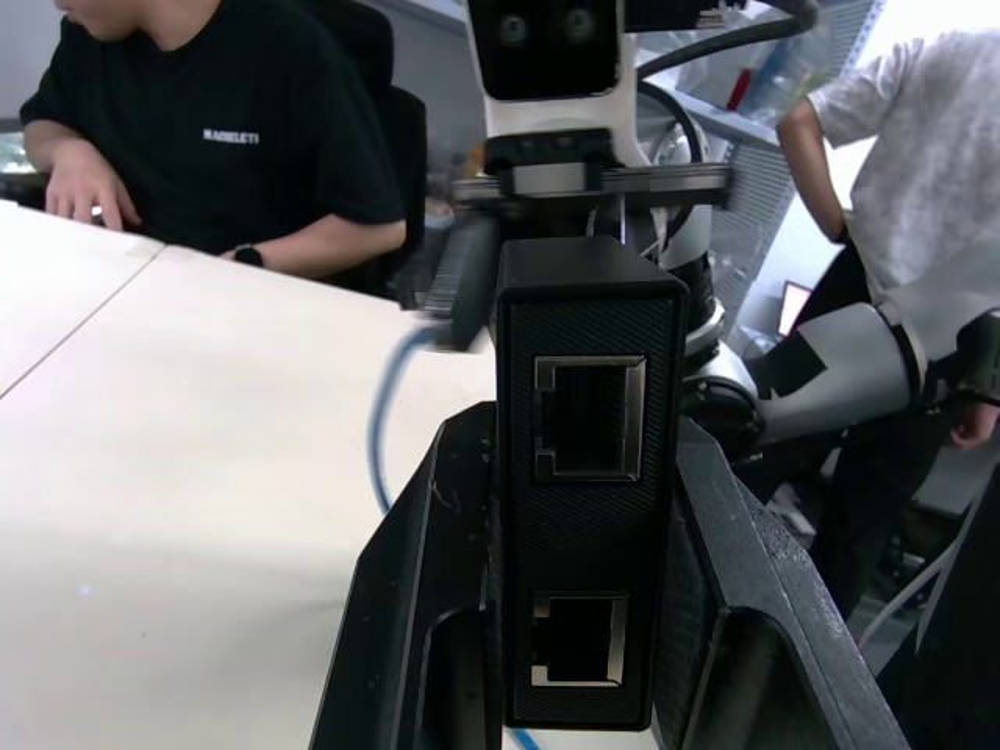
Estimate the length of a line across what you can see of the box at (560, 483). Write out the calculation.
Physical size ≈ 2.0 cm
Edges: (500, 483), (672, 483)
Size in the image = 672 - 500 = 172 px
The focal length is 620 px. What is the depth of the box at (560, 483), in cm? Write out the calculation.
Depth = focal length * physical size / size in the image = 620 * 2.0 / 172 = 7.2 cm
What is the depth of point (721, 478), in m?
0.074
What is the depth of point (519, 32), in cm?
15.5
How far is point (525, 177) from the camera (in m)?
0.165
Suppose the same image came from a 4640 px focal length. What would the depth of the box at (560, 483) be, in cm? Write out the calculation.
Depth = focal length * physical size / size in the image = 4640 * 2.0 / 172 = 54.0 cm
